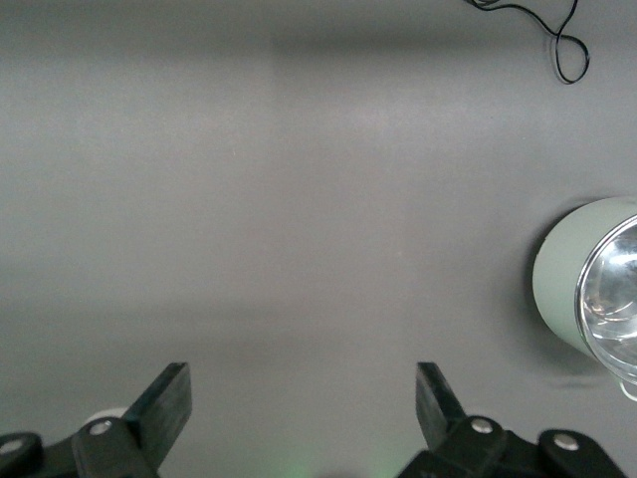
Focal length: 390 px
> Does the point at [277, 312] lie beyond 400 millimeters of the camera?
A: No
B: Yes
B: Yes
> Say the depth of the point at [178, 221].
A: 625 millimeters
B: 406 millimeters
A: 625 millimeters
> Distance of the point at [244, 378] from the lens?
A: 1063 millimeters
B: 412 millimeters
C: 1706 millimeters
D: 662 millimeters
D: 662 millimeters
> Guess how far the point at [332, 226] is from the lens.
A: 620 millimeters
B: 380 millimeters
A: 620 millimeters
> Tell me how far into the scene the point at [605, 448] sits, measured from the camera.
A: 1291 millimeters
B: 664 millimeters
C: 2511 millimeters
B: 664 millimeters
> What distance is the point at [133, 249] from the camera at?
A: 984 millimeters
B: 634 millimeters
B: 634 millimeters
